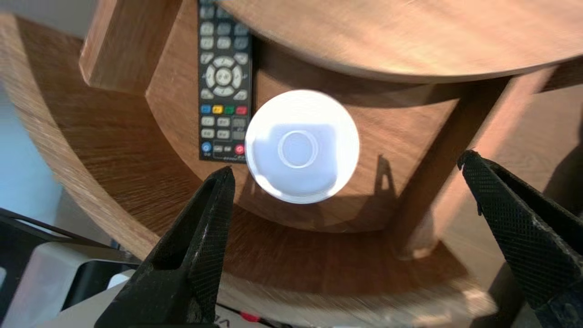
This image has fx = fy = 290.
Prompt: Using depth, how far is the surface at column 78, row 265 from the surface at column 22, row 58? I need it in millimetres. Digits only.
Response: 189

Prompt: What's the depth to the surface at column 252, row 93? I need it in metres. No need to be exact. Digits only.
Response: 0.25

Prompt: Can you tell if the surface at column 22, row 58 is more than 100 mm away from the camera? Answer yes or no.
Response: yes

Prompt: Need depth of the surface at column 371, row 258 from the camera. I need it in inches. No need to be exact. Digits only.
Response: 8

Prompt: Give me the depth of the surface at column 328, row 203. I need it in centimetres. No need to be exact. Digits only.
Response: 26

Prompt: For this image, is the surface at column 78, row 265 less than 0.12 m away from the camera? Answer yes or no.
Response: no

